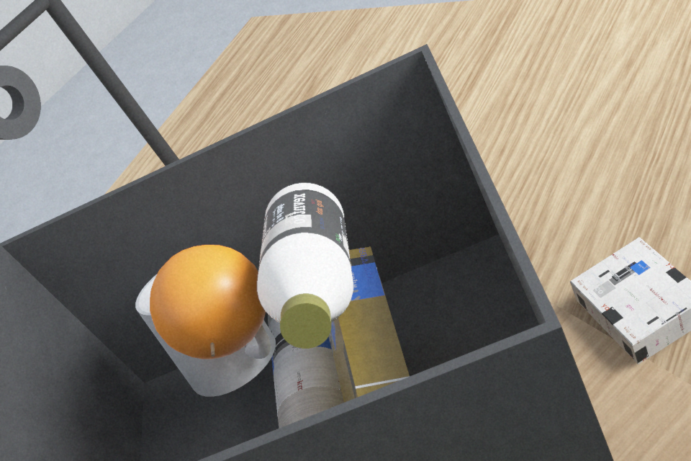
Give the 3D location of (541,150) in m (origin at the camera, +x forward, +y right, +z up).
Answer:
(0.821, 0.200, 0.081)

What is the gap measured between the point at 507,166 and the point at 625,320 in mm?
255

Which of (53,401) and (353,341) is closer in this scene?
(353,341)

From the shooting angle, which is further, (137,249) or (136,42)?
(136,42)

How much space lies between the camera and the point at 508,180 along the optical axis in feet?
2.665

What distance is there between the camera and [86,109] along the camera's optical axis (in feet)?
11.307

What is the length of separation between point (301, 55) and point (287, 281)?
727 millimetres

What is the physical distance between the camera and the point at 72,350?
2.369 ft

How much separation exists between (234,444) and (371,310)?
0.218 m

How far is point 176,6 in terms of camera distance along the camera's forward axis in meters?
3.810

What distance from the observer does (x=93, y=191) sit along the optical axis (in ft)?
9.680

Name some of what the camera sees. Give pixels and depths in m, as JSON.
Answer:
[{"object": "box", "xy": [637, 299], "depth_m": 0.624}]

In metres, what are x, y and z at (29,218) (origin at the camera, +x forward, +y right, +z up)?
(3.008, -1.182, 0.044)

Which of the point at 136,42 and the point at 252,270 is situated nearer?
the point at 252,270

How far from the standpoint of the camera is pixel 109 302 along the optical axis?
745 mm

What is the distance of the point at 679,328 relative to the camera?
0.609 metres

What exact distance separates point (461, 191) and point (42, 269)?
0.377 metres

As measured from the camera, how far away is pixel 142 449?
76.3 centimetres
